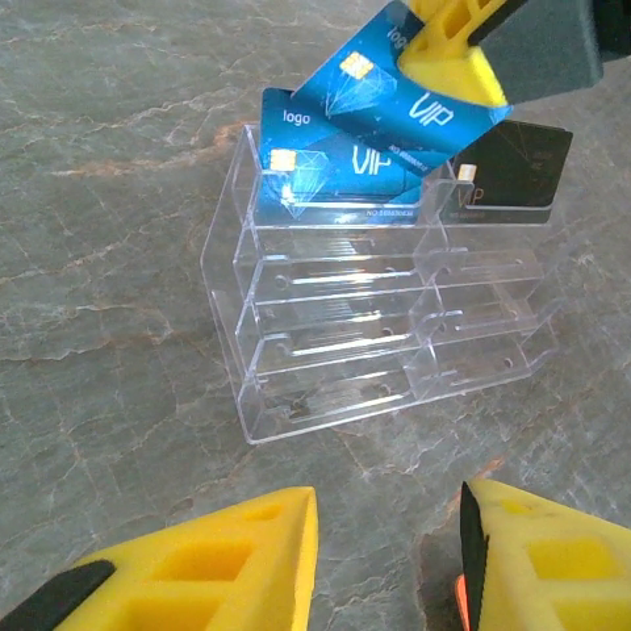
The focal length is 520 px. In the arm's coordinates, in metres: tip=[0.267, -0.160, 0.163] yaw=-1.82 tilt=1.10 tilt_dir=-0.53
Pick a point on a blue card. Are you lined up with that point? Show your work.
Blue card: at (408, 86)
Where the gripper would land, going straight down: (209, 586)
Gap right in the picture ~ 0.015 m
Gap up in the picture ~ 0.156 m
Picture right, in the arm's axes = (cos(yaw), sin(yaw)) = (cos(-1.82), sin(-1.82)) = (-0.247, -0.969)
Picture up, in the arm's axes = (-sin(yaw), cos(yaw)) = (0.969, -0.247)
Move = gap right * picture right + gap up * picture up = 0.015 * (-0.247, -0.969) + 0.156 * (0.969, -0.247) = (0.147, -0.053) m
New position = tip + move = (0.267, -0.160) + (0.147, -0.053) = (0.414, -0.213) m
Distance to move = sqrt(0.147**2 + (-0.053)**2) = 0.156 m
Lined up (within 0.02 m)? 0.156 >= 0.02, so no
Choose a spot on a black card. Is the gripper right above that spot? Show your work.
Black card: at (514, 163)
Where the gripper would land, going straight down: (209, 586)
Gap right in the picture ~ 0.104 m
Gap up in the picture ~ 0.201 m
Picture right, in the arm's axes = (cos(yaw), sin(yaw)) = (cos(-1.82), sin(-1.82)) = (-0.247, -0.969)
Picture up, in the arm's axes = (-sin(yaw), cos(yaw)) = (0.969, -0.247)
Move = gap right * picture right + gap up * picture up = 0.104 * (-0.247, -0.969) + 0.201 * (0.969, -0.247) = (0.169, -0.150) m
New position = tip + move = (0.267, -0.160) + (0.169, -0.150) = (0.436, -0.310) m
Distance to move = sqrt(0.169**2 + (-0.150)**2) = 0.226 m
Lined up (within 0.02 m)? 0.226 >= 0.02, so no
